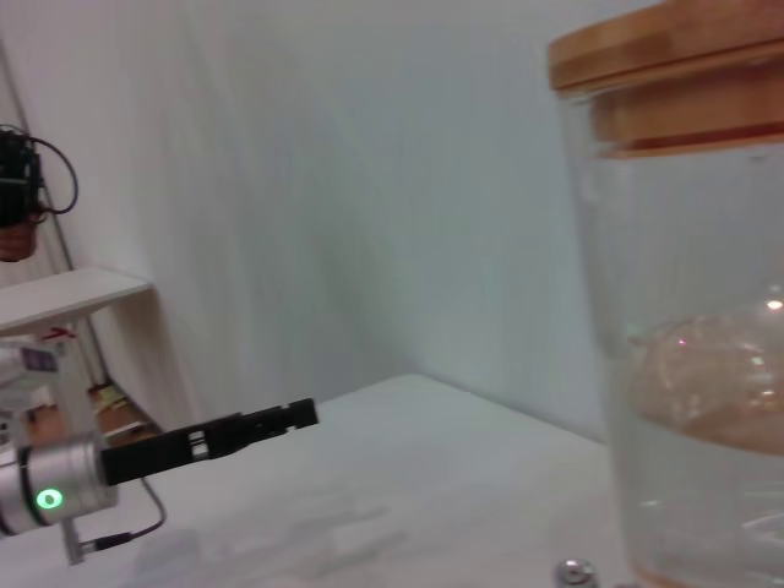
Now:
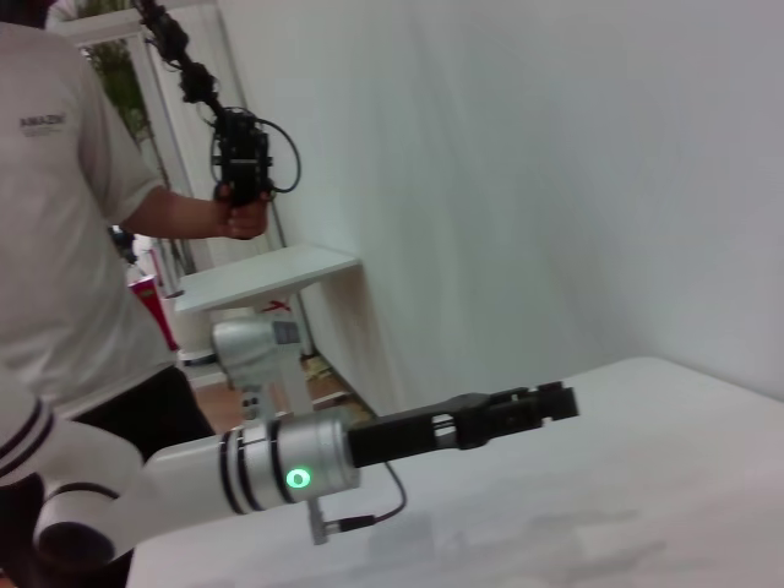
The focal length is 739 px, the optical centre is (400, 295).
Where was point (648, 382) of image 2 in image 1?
[409, 394]
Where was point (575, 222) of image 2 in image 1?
[349, 250]
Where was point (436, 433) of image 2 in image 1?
[193, 449]
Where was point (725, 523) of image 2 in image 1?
[453, 511]
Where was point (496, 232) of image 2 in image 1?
[282, 257]
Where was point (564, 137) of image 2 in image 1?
[336, 172]
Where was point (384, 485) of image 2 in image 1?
[154, 506]
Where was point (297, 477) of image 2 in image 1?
[48, 497]
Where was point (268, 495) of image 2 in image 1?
[20, 519]
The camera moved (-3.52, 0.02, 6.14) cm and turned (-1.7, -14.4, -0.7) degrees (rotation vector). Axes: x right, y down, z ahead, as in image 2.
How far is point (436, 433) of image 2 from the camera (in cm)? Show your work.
Same point in image 1: (193, 449)
Lens distortion: small
Corrected for the turn = (193, 449) rotated by (1.7, 14.4, 0.7) degrees = (383, 420)
Parallax in x = 383 − 436 = -53 px
Pixels from centre = 383 − 400 = -17 px
Depth = (focal length × move right − pixels from centre × move ahead) / parallax = (739 × (-3.52) − (-17) × 6.14) / (-53) = (-2601.28 − (-104.38)) / (-53) = -2496.9 / (-53) = 47.1 cm
